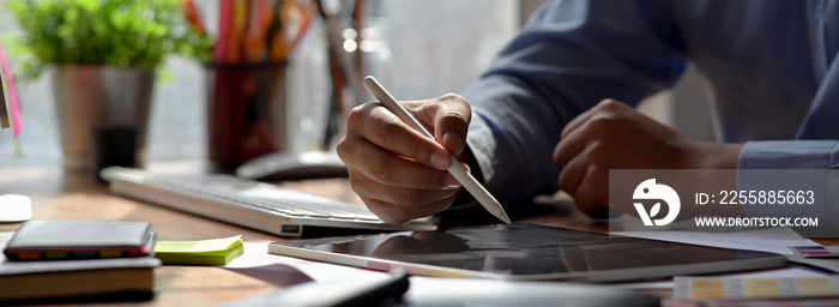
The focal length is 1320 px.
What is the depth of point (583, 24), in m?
1.00
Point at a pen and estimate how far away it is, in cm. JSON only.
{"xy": [454, 163], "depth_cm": 68.8}
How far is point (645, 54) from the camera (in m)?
1.04
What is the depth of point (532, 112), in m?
0.92
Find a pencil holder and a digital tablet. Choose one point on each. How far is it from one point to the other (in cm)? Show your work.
Pencil holder: pixel (246, 112), depth ≈ 117.2 cm
Digital tablet: pixel (524, 253), depth ≈ 62.5 cm
Offset in the image plane ≈ 22.0 cm
Depth offset = 117.2 − 62.5 = 54.7 cm
Total distance = √(offset in the image plane² + depth offset²) = √(22.0² + 54.7²) = 59.0 cm
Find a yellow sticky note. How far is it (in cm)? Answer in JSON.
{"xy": [200, 251], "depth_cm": 63.0}
